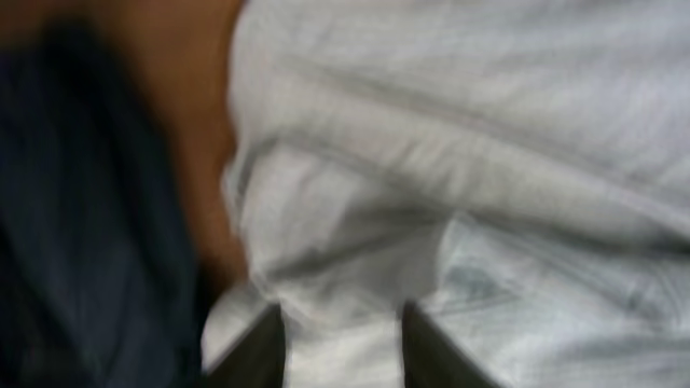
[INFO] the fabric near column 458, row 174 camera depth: 18 centimetres
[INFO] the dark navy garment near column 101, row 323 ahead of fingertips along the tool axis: 7 centimetres
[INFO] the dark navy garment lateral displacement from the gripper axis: 13 centimetres left
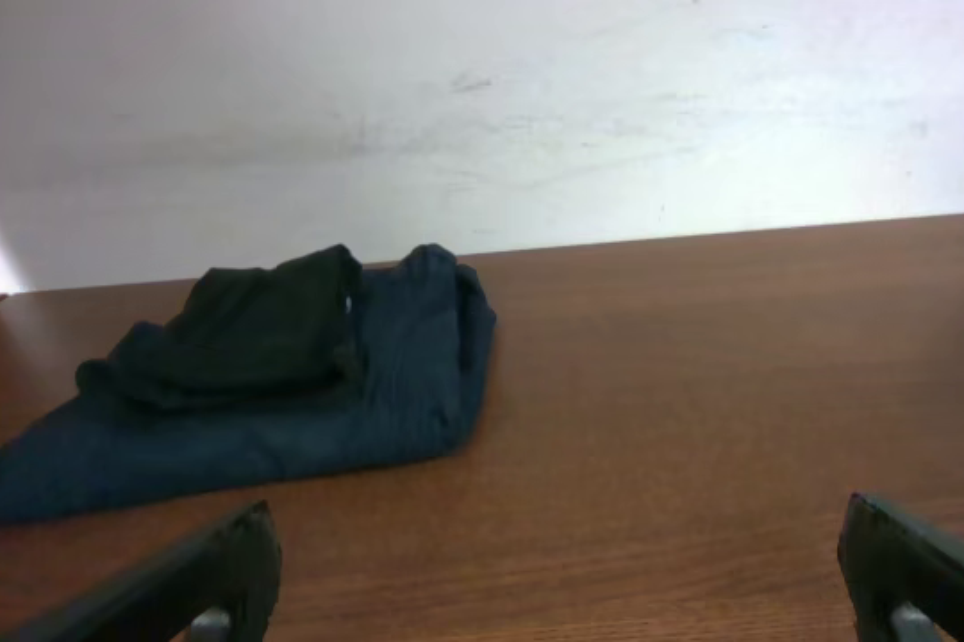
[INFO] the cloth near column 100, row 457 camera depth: 32 centimetres
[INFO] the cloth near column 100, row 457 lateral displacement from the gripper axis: 26 centimetres left
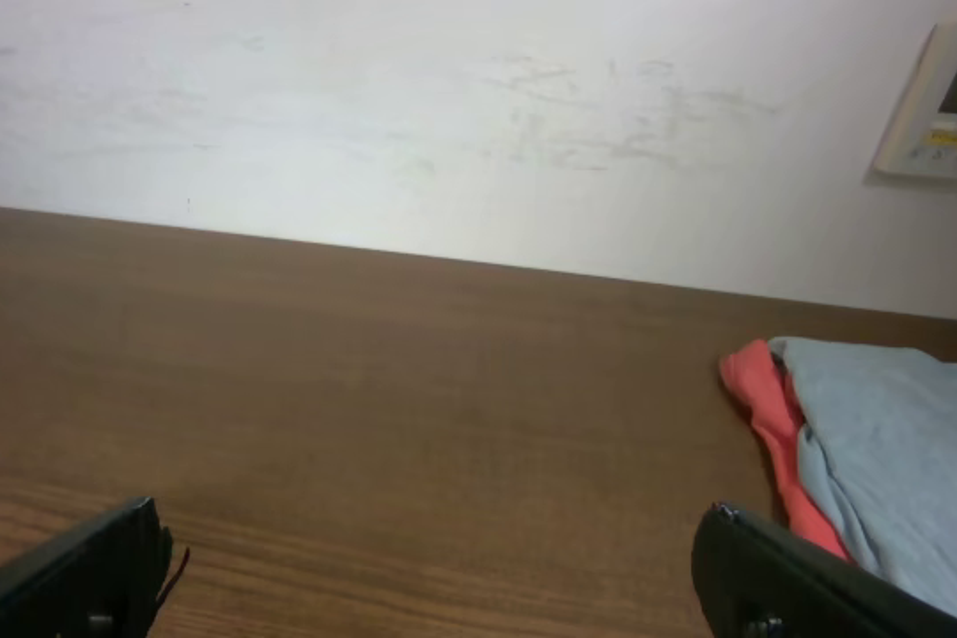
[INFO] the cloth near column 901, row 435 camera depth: 35 centimetres
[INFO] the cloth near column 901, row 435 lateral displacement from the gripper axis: 29 centimetres right
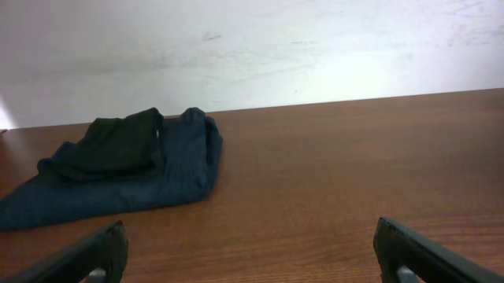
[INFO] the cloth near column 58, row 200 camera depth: 32 centimetres
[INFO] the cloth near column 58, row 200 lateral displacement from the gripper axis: 25 centimetres left
